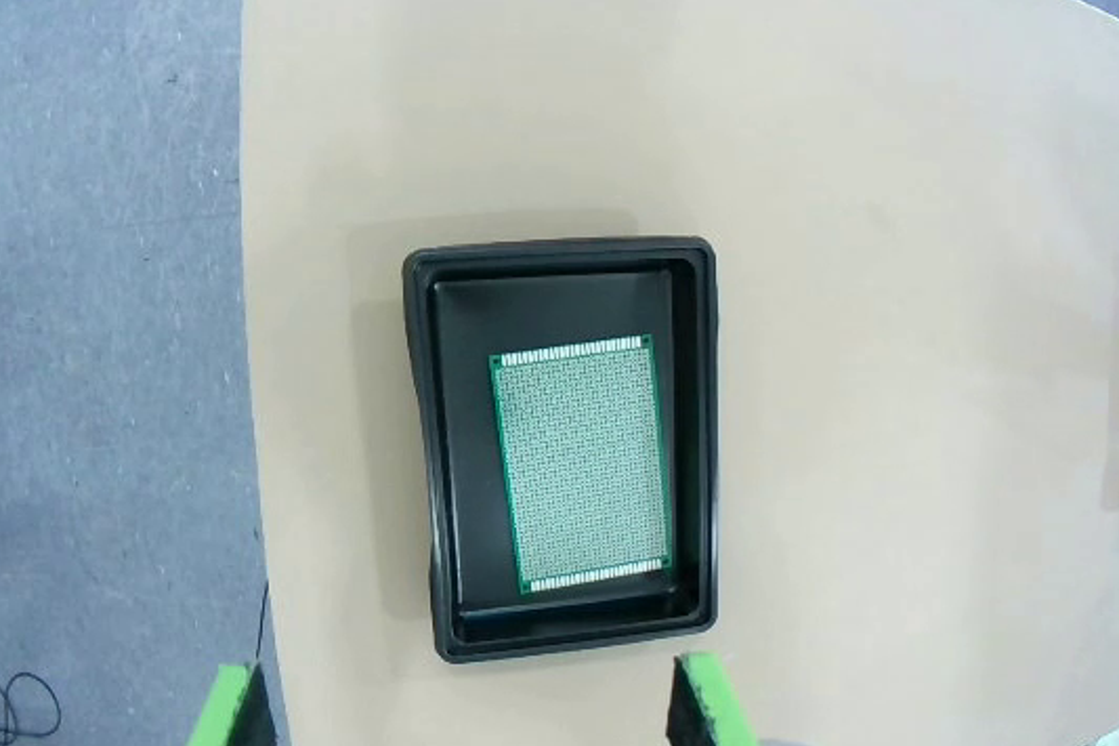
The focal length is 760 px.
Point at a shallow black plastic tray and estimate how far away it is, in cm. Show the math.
Position in the image: (481, 303)
Opposite edges: (556, 242), (581, 645)
Span in the image = sqrt((581 - 556)^2 + (645 - 242)^2) = 404 px
True span: about 18.7 cm
Depth = focal length * true span / span in the image = 760 * 18.7 / 404 = 35.2 cm
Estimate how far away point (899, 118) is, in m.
0.351
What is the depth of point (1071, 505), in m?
0.409
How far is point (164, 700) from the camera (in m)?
1.280
